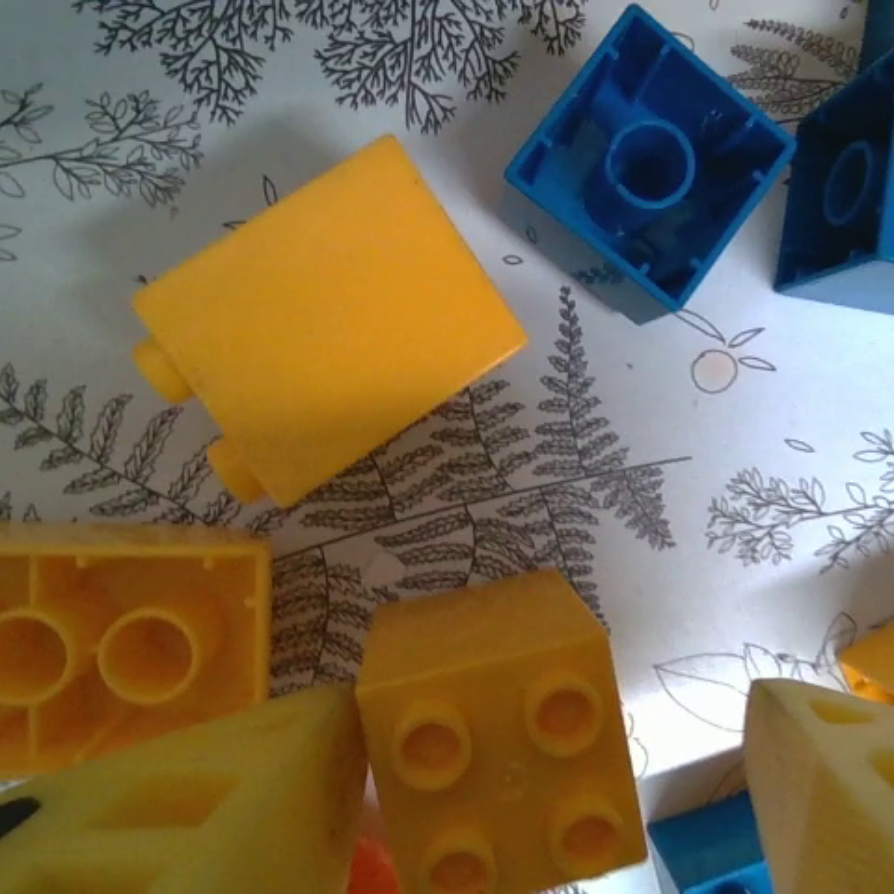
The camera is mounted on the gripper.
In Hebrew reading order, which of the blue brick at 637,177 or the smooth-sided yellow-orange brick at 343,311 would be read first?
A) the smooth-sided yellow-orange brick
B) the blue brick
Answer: B
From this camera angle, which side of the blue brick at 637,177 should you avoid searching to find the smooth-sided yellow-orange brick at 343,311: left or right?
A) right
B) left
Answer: A
